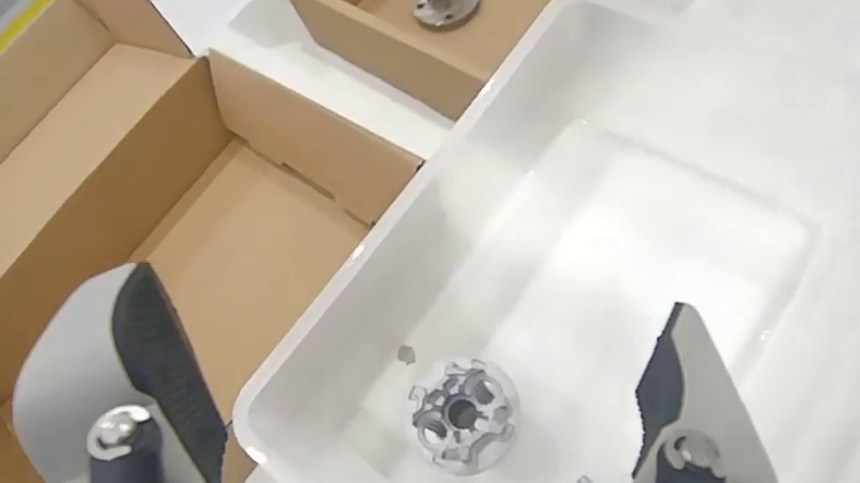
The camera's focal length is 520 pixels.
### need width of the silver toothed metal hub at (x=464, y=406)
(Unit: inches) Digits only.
2.3

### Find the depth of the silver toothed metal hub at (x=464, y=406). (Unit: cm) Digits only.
27.3

